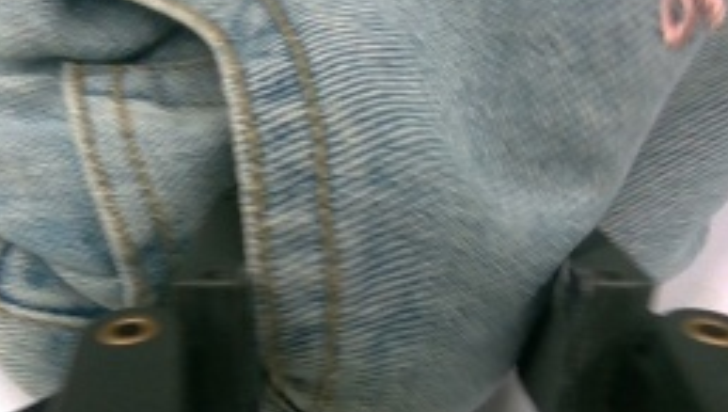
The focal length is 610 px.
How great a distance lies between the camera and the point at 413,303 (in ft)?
0.263

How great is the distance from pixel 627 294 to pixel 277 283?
4.4cm

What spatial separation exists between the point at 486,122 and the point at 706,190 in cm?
4.6

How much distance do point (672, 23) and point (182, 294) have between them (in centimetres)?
7.6

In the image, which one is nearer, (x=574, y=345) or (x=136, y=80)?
(x=574, y=345)

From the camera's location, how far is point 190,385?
2.93 inches

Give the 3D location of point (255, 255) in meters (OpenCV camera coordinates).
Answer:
(-0.014, 0.006, 0.078)

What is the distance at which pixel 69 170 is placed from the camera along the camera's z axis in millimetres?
100

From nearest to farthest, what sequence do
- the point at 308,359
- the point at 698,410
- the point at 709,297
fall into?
the point at 698,410
the point at 308,359
the point at 709,297

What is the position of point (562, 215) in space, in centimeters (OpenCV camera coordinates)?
(2.7, 0.1, 8.4)

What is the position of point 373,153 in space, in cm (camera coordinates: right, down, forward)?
(0.1, -0.6, 7.7)

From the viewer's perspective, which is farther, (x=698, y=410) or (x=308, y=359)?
(x=308, y=359)

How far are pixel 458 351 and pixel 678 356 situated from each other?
0.028m

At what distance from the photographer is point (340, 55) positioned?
0.078 meters

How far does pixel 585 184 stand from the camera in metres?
0.084

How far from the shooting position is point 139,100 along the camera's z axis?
0.100m

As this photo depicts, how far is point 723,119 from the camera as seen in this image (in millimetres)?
98

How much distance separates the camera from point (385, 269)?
0.268ft

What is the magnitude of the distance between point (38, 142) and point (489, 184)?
73 millimetres

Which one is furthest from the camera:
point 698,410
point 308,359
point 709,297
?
point 709,297

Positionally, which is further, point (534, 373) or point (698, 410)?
point (534, 373)

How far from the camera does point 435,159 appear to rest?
0.078 m

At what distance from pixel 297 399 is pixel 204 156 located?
4.2 cm
